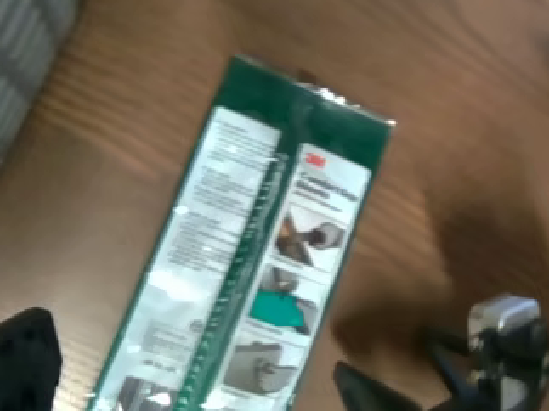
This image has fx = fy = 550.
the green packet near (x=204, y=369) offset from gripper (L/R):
left: 7.9 cm
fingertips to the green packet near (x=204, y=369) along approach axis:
20.4 cm
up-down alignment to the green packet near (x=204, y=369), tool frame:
down: 23.8 cm
